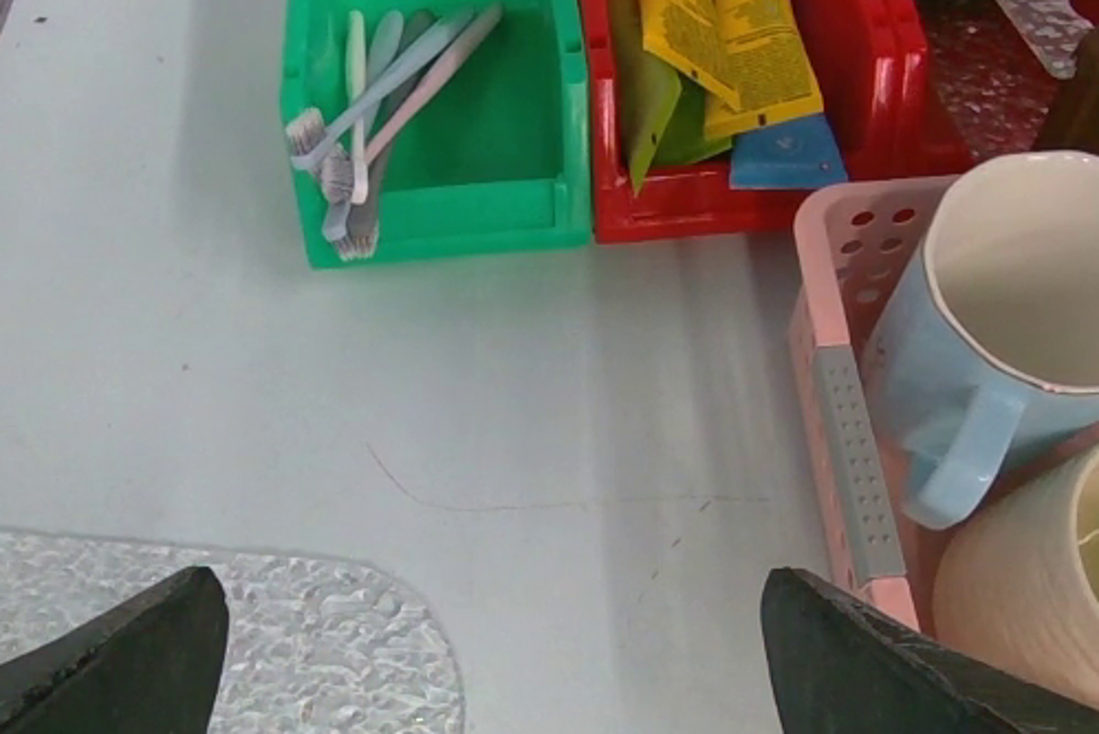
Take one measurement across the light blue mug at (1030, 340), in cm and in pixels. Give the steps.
True size ≈ 7.8 cm
Opposite edges: (939, 209), (1089, 423)
Apparent size = √((1089 − 939)² + (423 − 209)²) = 261 px
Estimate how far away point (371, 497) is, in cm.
38.6
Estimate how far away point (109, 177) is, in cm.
46.1
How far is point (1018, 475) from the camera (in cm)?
34.9
